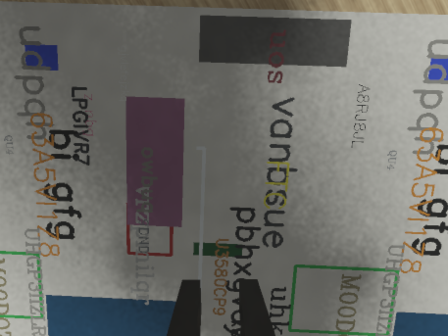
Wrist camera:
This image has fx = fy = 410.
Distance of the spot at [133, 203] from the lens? That's 18.5 cm.
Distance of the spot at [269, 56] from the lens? That's 16.8 cm.
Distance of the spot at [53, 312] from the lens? That's 20.1 cm.
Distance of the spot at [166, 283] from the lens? That's 19.7 cm.
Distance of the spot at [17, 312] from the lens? That's 20.0 cm.
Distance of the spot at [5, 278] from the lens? That's 19.5 cm.
